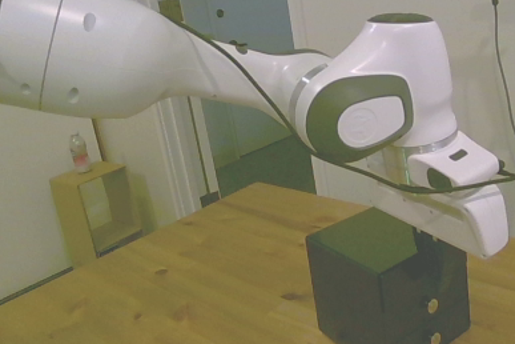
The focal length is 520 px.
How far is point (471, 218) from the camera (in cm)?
52.5
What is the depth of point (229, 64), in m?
0.546
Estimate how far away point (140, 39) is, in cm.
40.2
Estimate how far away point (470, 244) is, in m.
0.552
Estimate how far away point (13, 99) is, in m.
0.385
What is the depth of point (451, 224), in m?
0.566
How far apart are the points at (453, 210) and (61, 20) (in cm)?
40.4
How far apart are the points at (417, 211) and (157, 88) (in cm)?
32.4
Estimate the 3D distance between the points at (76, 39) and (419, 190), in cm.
36.7
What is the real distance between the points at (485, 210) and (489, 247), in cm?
4.0
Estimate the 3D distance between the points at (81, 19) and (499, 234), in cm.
42.7
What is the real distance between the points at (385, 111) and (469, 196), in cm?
12.6
